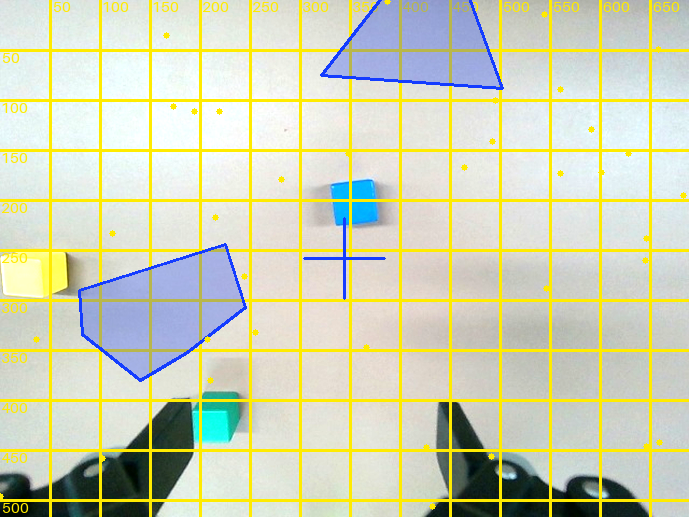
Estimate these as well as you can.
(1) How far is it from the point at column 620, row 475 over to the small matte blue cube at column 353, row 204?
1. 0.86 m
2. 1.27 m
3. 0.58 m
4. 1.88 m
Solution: 3
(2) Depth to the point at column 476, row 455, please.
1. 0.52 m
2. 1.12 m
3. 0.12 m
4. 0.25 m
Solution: 3
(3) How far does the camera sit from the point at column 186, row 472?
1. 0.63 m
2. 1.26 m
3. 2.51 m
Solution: 1
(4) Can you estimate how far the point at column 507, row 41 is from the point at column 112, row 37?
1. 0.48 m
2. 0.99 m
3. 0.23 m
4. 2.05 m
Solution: 1
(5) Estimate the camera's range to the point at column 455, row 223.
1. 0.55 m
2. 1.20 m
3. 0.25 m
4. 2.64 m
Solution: 1
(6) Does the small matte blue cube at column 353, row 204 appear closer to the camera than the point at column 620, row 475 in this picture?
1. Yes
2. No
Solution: 1
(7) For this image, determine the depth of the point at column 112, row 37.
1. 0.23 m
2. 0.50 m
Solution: 2
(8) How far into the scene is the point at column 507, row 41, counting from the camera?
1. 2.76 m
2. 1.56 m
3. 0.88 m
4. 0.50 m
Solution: 4
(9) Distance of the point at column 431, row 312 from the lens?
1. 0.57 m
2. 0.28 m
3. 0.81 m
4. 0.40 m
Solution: 1
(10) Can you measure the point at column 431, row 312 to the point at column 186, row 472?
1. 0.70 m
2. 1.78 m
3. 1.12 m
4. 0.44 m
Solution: 4
